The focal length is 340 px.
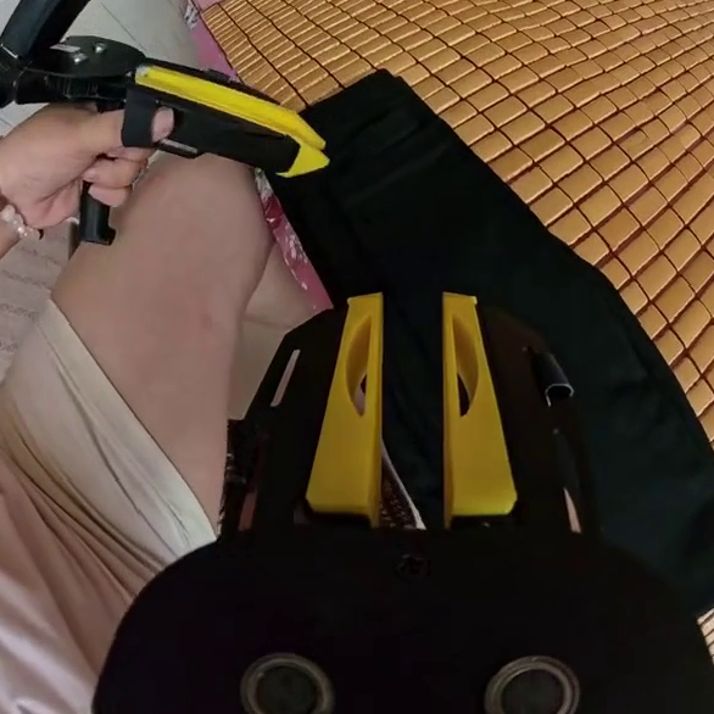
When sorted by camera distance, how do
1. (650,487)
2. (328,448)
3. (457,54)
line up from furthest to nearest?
(457,54) > (650,487) > (328,448)

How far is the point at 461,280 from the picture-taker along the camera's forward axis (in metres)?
0.236

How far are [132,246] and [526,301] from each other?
33.0 cm

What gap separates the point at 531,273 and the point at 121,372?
317 mm

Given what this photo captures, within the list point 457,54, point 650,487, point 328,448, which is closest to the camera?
point 328,448

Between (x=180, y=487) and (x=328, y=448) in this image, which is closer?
(x=328, y=448)

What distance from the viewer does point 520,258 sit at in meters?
0.224

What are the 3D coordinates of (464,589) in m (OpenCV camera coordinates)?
(0.015, 0.037, 0.046)

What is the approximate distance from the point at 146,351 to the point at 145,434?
0.063 meters

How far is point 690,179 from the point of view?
0.181 m

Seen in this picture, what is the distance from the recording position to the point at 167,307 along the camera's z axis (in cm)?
26.6

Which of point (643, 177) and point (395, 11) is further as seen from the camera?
point (395, 11)

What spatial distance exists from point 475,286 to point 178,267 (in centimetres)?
25.2

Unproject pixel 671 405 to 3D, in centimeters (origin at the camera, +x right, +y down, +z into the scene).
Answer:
(22.6, 4.7, 18.1)

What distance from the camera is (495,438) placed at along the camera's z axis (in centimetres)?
7.0

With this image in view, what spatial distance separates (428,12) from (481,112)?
19.1 centimetres

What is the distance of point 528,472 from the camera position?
6.3cm

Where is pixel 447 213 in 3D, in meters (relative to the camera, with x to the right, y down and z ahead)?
(0.069, -0.111, 0.242)

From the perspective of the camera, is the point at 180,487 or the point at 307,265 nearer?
the point at 180,487

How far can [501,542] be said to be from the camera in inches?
1.96

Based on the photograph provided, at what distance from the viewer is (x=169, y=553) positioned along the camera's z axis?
0.772 feet

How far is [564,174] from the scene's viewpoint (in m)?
0.217

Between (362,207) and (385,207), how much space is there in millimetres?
20
